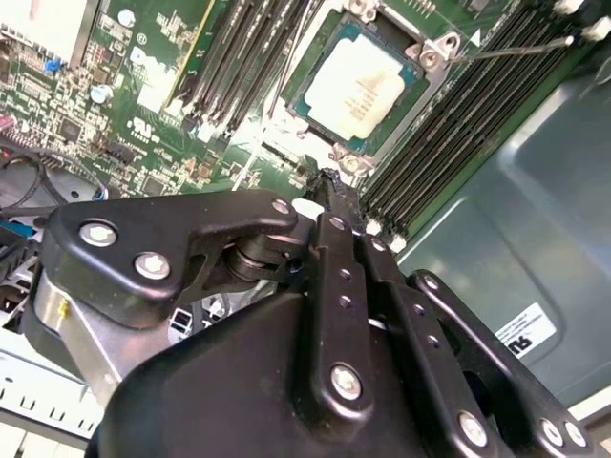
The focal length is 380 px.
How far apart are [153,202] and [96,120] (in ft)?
0.576

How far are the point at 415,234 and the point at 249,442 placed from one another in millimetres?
219

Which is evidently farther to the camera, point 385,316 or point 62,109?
point 62,109

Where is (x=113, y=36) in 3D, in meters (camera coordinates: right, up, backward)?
(-0.104, 0.103, -0.204)

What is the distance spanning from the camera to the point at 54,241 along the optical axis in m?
0.067

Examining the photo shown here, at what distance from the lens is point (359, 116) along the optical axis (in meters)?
0.211

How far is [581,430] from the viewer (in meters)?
0.089

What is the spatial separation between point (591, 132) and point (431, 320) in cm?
14.6

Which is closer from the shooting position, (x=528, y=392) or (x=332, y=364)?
(x=332, y=364)

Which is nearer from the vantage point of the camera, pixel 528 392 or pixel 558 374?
pixel 528 392

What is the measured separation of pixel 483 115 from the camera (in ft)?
0.697

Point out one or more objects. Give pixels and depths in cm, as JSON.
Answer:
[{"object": "cpu", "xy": [358, 84], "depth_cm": 20.2}]

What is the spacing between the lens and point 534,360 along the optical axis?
0.464 ft

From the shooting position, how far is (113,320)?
71 millimetres

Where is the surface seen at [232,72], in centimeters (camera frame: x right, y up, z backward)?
(-3.9, 8.4, -20.7)

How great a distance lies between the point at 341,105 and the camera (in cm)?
20.8

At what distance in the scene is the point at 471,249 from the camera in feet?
0.671

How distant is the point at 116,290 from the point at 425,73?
0.194 m
